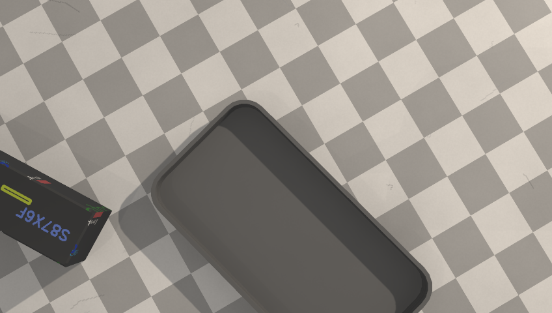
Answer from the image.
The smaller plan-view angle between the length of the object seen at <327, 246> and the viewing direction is 42°.
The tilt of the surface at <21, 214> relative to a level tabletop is 0°.
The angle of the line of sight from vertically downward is 4°.
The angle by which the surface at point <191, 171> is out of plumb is 90°.
